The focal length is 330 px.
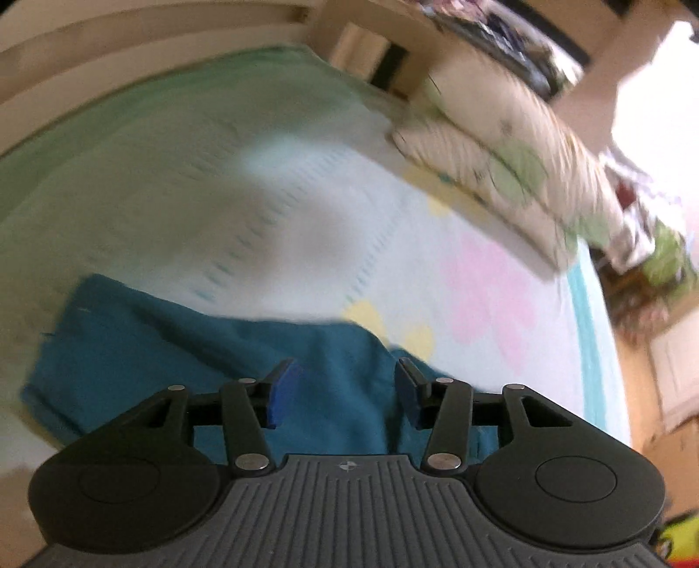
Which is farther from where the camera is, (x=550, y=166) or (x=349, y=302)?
(x=550, y=166)

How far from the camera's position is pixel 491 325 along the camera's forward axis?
482 mm

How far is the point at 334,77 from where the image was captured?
0.808 meters

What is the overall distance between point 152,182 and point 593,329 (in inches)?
38.46

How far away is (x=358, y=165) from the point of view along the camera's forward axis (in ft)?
1.887

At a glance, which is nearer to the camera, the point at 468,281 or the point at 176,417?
the point at 176,417

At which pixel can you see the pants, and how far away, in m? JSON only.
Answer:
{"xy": [184, 345], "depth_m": 0.258}

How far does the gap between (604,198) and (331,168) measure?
0.630 meters

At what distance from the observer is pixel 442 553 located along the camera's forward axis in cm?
3.8

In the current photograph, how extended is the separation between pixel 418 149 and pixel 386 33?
1.774ft

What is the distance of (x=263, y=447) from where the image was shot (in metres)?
0.065

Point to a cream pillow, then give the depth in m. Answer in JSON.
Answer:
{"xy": [503, 157], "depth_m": 0.595}

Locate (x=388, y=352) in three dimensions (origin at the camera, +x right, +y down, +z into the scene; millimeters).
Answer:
(48, 67, 351)

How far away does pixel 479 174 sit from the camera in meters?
0.638

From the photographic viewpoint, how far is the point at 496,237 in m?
0.651

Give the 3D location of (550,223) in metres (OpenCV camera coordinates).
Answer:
(0.490, -0.165, 0.644)

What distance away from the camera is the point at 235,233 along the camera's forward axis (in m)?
0.373

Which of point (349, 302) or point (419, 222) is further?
point (419, 222)

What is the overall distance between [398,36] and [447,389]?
111.3 centimetres
